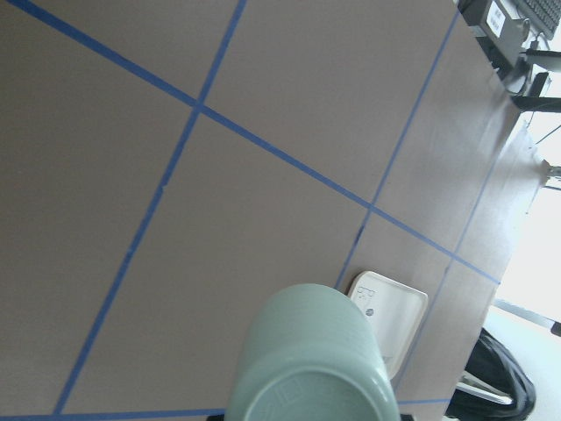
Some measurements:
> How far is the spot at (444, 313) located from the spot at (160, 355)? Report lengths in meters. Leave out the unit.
0.806
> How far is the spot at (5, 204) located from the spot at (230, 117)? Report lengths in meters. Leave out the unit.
0.261
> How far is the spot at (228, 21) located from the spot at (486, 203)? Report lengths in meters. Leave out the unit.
0.853
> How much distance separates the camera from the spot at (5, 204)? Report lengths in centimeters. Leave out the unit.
38.3
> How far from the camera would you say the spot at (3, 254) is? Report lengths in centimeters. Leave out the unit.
39.4
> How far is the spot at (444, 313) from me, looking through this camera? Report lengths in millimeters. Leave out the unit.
1079
